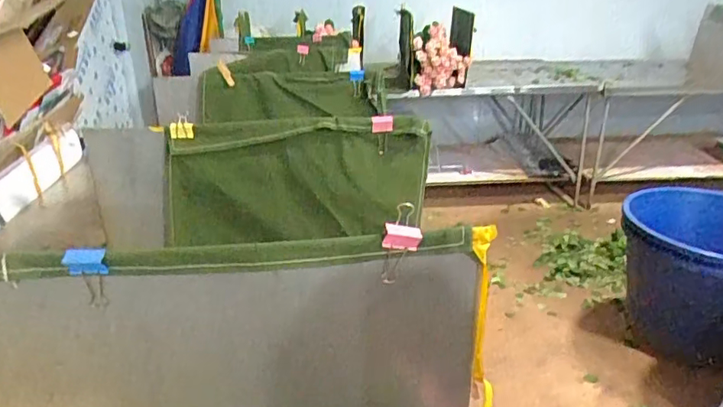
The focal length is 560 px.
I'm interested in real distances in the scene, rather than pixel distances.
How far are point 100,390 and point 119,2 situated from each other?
2.21 meters

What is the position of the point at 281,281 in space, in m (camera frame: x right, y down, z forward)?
(-0.072, 0.070, 0.499)

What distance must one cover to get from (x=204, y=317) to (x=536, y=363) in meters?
1.68

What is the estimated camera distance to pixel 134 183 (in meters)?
0.82

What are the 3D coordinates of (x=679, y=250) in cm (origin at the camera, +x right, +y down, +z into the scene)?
(103.8, 15.4, 181.5)

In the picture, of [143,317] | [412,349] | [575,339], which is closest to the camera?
[143,317]

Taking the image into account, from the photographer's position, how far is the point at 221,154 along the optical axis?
0.83 meters

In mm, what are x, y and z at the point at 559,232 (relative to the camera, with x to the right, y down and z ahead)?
(953, 142, 2678)

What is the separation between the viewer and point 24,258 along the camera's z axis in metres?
0.46

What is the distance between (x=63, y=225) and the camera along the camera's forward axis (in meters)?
1.52

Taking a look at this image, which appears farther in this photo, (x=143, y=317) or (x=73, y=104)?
(x=73, y=104)

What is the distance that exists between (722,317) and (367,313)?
1635mm

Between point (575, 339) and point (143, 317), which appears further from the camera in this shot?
point (575, 339)

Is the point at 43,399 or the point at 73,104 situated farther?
the point at 73,104

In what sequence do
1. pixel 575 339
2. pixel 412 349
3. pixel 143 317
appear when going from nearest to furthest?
pixel 143 317
pixel 412 349
pixel 575 339

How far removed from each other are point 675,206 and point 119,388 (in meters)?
1.91

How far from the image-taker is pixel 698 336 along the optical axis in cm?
172.5

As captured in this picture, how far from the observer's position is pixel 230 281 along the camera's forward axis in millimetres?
491

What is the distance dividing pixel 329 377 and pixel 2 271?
1.030 ft

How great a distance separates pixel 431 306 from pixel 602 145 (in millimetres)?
2480

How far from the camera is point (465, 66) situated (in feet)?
8.58

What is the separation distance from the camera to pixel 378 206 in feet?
2.93

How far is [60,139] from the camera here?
5.642ft
